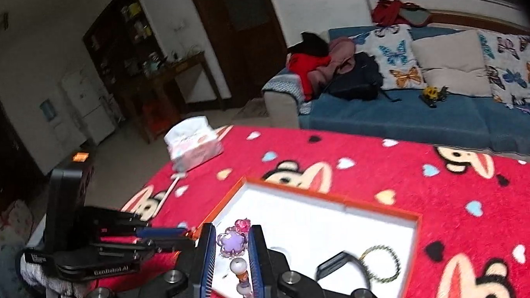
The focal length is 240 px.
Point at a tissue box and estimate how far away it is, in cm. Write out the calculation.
Position in the image: (193, 142)
Endpoints: (169, 153), (214, 131)
Span in pixels = √((214 − 169)² + (153 − 131)²) = 50 px
Real span ≈ 11.9 cm
Distance from the camera = focal length × real span / span in pixels = 240 × 11.9 / 50 = 57.1 cm
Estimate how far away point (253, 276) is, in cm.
8.9
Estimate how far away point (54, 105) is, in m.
3.489
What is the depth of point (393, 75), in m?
1.157
